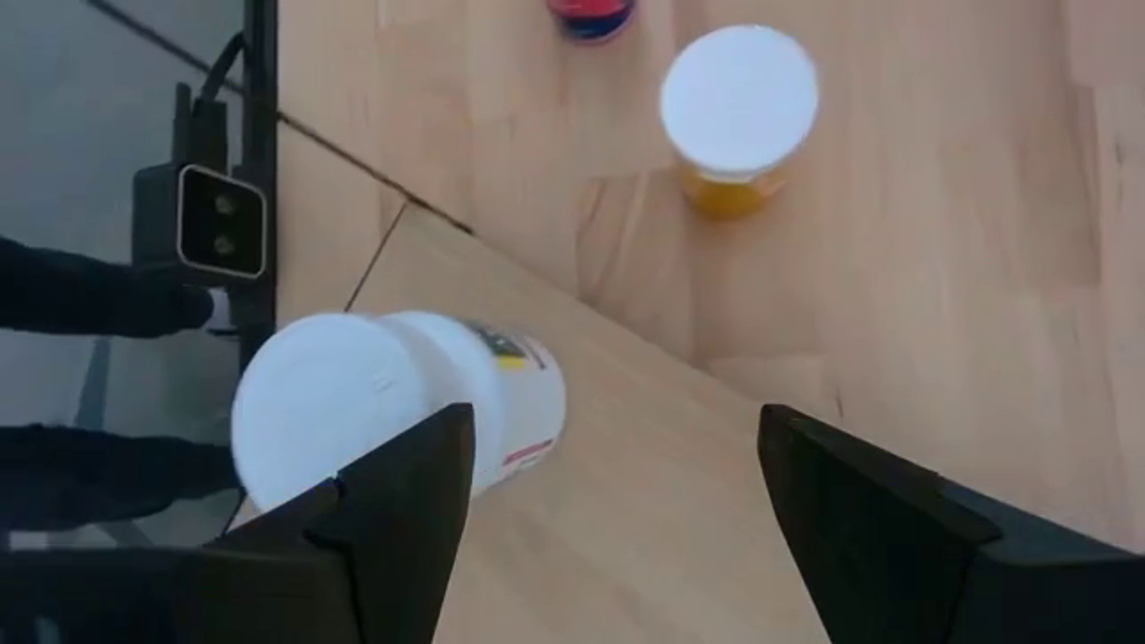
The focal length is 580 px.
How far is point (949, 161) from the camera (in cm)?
21.4
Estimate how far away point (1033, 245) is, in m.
0.205
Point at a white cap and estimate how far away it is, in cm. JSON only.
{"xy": [741, 86], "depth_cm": 16.8}
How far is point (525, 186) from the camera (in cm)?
25.2
